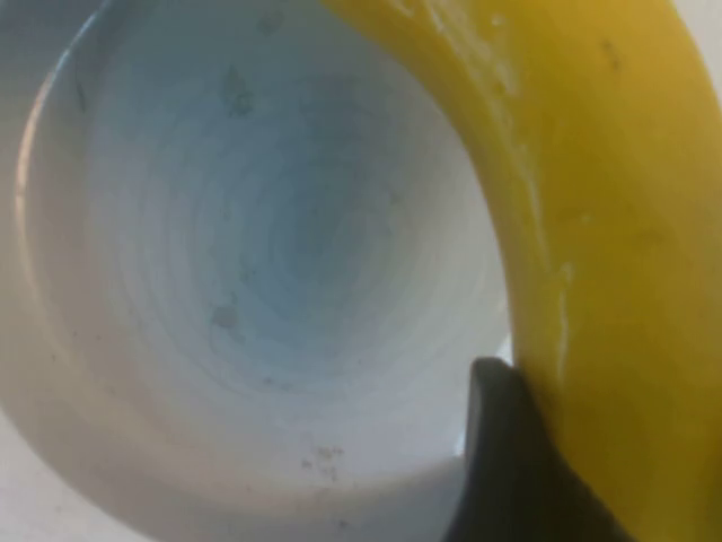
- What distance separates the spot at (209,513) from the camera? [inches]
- 8.3 inches
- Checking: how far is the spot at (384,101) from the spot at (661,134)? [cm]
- 9.1 centimeters
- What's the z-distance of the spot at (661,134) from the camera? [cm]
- 10.3 centimeters
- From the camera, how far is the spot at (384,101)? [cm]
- 18.1 centimeters
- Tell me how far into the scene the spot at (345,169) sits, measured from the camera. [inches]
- 7.3 inches
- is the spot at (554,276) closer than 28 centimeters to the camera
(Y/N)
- Y
